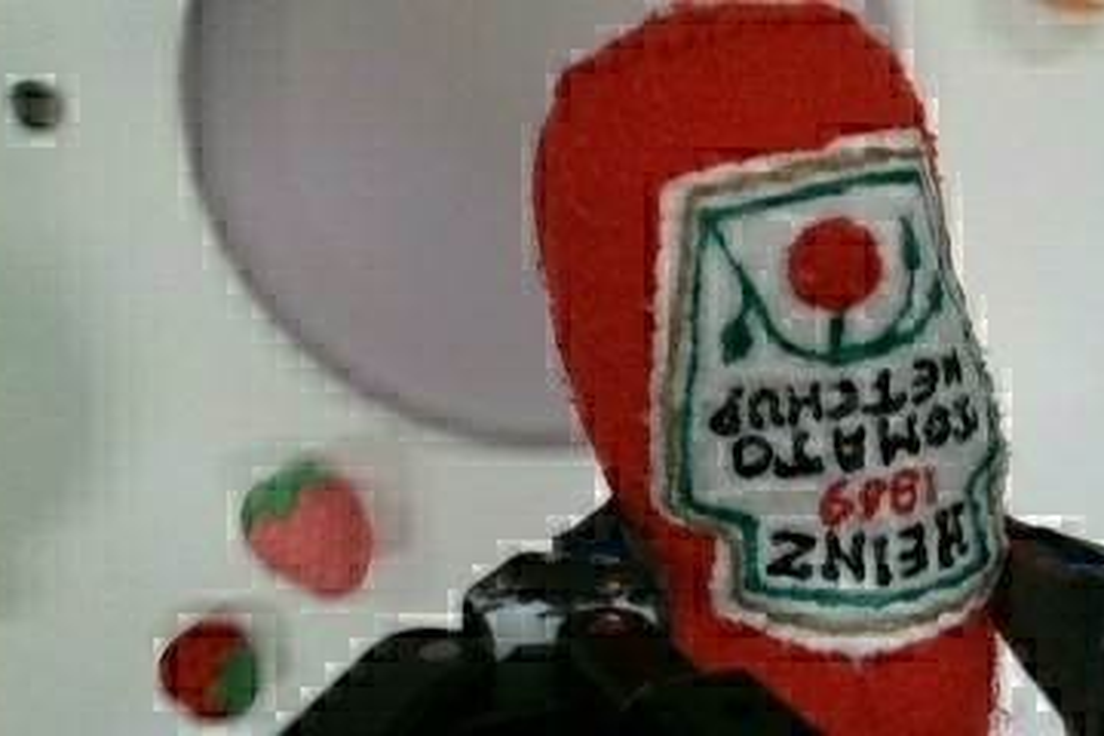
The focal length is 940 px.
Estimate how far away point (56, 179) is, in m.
0.363
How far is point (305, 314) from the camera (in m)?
0.374
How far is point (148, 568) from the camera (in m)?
0.394
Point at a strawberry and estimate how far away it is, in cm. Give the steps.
Location: (308, 529)
Edges: (278, 477), (344, 591)
Size in pixels = sqrt((344 - 278)^2 + (591 - 477)^2) = 132 px
Real size ≈ 5.2 cm
Distance = focal length * real size / size in pixels = 940 * 5.2 / 132 = 37.0 cm
